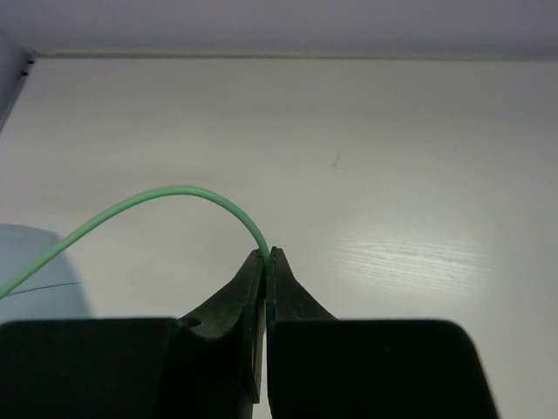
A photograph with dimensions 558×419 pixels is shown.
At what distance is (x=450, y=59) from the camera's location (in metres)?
0.525

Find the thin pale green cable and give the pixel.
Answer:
(155, 194)

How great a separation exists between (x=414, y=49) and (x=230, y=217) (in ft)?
1.271

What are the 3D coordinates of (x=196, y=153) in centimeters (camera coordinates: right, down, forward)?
(-13.5, -9.4, 55.4)

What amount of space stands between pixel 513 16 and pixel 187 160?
502 mm

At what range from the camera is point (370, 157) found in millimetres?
494

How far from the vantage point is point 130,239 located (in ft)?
1.714

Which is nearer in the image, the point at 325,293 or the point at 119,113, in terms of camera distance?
the point at 325,293

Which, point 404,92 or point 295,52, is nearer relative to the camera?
point 404,92

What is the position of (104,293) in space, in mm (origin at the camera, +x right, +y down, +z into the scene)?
(-258, 119, 500)

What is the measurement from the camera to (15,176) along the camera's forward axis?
60.9 cm

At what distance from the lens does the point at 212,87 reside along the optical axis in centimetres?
59.3

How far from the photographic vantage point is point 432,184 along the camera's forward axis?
463 mm

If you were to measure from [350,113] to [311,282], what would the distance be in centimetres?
26.1

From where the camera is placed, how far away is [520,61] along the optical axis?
0.502 m

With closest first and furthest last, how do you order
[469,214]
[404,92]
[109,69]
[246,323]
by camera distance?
[246,323]
[469,214]
[404,92]
[109,69]

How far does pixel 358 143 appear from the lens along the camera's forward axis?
1.656 ft

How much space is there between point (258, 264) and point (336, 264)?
0.343 m
